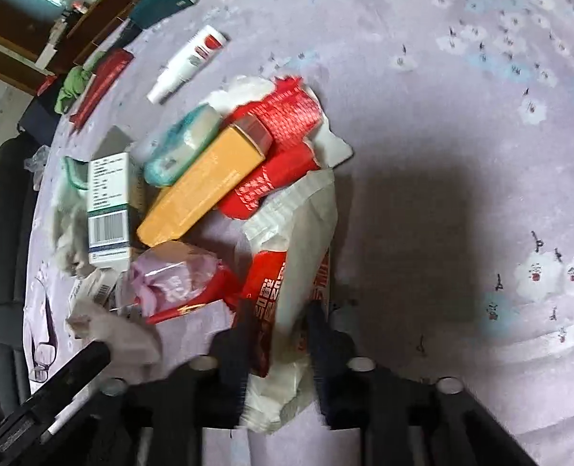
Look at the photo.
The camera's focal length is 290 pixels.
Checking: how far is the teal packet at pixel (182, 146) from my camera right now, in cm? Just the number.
16.0
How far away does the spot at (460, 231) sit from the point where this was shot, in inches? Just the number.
4.8
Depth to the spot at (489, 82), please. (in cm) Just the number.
12.6
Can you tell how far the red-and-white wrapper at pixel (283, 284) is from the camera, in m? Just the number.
0.116
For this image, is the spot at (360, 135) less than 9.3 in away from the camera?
yes
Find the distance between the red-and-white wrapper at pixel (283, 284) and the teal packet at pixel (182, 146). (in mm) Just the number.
104
